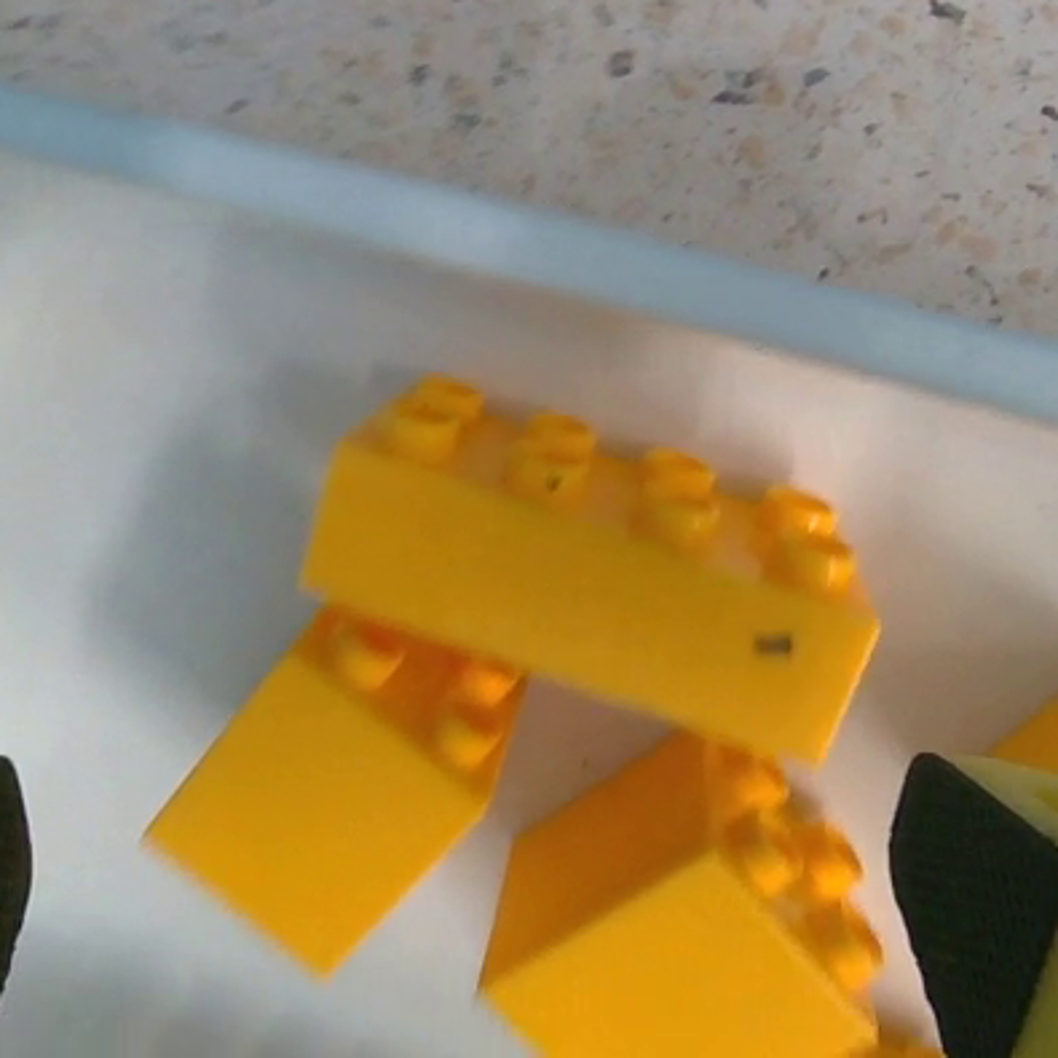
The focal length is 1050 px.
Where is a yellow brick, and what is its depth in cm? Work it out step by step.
Position in the image: (670, 595)
Edge pixels: (334, 467), (868, 652)
Size in the image = sqrt((868 - 334)^2 + (652 - 467)^2) = 565 px
Actual size: about 6.3 cm
Depth = focal length * actual size / size in the image = 1050 * 6.3 / 565 = 11.7 cm
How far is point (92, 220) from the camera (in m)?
0.150
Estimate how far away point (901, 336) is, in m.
0.075
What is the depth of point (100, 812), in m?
0.178
